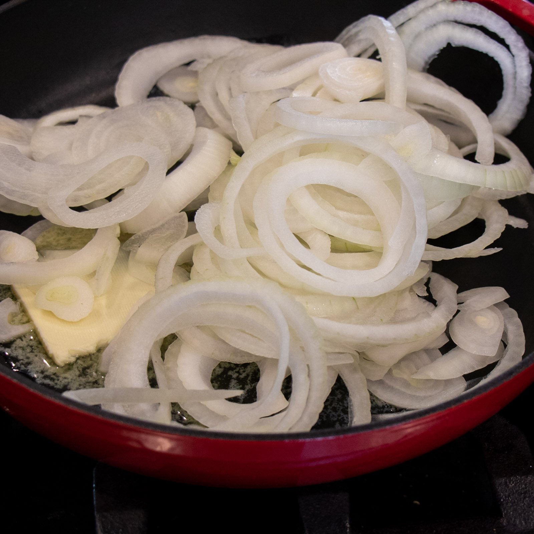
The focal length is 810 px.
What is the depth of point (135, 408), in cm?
28.4
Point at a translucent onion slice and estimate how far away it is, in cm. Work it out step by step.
Pixel: (235, 293)
Edges: (126, 323), (325, 367)
Size in the image = √((325 - 126)² + (367 - 323)²) = 204 px
True size ≈ 7.2 cm
Depth = focal length × true size / size in the image = 810 × 7.2 / 204 = 28.6 cm
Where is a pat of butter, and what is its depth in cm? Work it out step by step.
Pixel: (90, 325)
Edges: (40, 338), (151, 284)
Size in the image = √((151 - 40)² + (338 - 284)²) = 123 px
True size ≈ 4.9 cm
Depth = focal length × true size / size in the image = 810 × 4.9 / 123 = 32.3 cm
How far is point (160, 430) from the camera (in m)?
0.240
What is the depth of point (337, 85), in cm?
35.1
